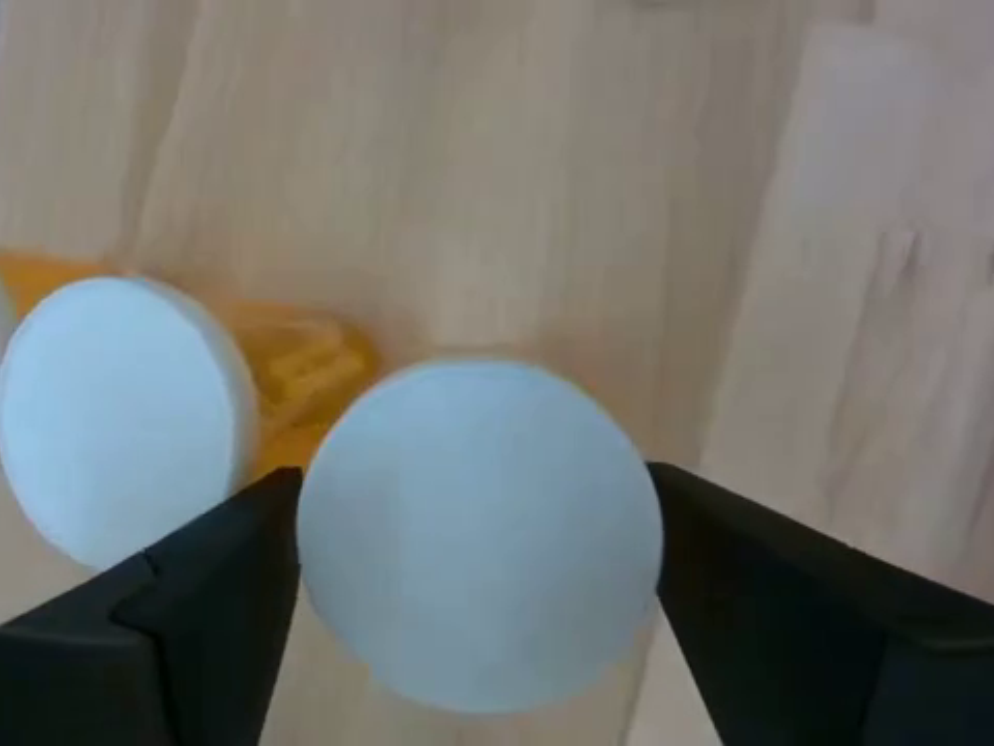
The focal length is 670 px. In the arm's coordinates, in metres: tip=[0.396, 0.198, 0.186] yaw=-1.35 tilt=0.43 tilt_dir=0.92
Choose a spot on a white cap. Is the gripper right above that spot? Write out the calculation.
White cap: at (481, 531)
Where the gripper would land: (470, 497)
Error right in the image ≈ 0.007 m
Error up in the image ≈ 0.002 m
Image right, in the arm's axes = (cos(yaw), sin(yaw)) = (cos(-1.35), sin(-1.35)) = (0.219, -0.976)
Image up, in the arm's axes = (-sin(yaw), cos(yaw)) = (0.976, 0.219)
Move = error right * image right + error up * image up = 0.007 * (0.219, -0.976) + 0.002 * (0.976, 0.219) = (0.003, -0.006) m
New position = tip + move = (0.396, 0.198) + (0.003, -0.006) = (0.399, 0.192) m
Distance to move = sqrt(0.003^2 + (-0.006)^2) = 0.007 m
Lined up (within 0.02 m)? 0.007 < 0.02, so yes
